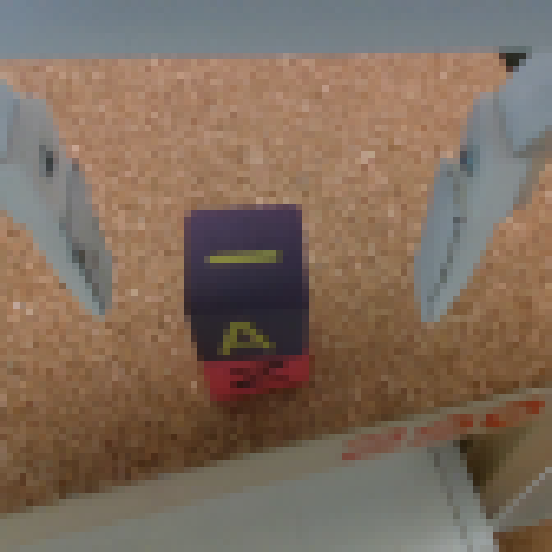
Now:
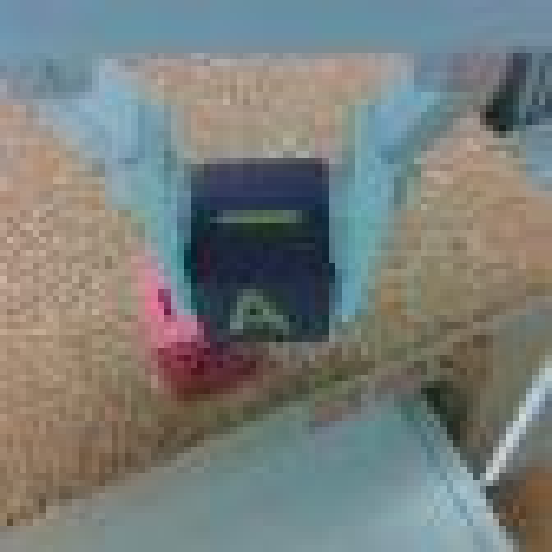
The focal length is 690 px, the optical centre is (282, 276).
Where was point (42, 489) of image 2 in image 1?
[66, 476]
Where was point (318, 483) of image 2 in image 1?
[331, 507]
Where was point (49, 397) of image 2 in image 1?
[87, 381]
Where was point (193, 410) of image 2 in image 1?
[228, 423]
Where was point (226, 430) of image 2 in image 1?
[256, 449]
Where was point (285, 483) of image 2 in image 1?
[298, 501]
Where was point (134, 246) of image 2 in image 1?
hidden
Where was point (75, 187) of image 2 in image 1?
[144, 169]
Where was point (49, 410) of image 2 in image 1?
[84, 395]
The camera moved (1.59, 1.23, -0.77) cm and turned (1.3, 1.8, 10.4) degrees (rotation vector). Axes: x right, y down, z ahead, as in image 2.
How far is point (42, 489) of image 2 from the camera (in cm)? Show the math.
In image 1: (66, 476)
Lens distortion: small
Without the rotation = (66, 476) rotated by (-1.3, -1.8, -10.4) degrees = (82, 533)
Shift in y = 533 − 489 = 44 px
Pixels from centre = 533 − 276 = 257 px
Depth = (focal length × move down − pixels from centre × move ahead) ÷ shift = (690 × 1.23 − 257 × (-0.77)) ÷ 44 = (848.7 − (-197.89)) ÷ 44 = 1046.59 ÷ 44 = 23.8 cm
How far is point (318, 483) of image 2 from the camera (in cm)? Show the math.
In image 1: (331, 507)
Lens distortion: small
Without the rotation = (331, 507) rotated by (-1.3, -1.8, -10.4) degrees = (352, 513)
Shift in x = 352 − 318 = 34 px
Pixels from centre = 352 − 282 = 70 px
Depth = (focal length × move right − pixels from centre × move ahead) ÷ shift = (690 × 1.59 − 70 × (-0.77)) ÷ 34 = (1097.1 − (-53.9)) ÷ 34 = 1151 ÷ 34 = 33.9 cm
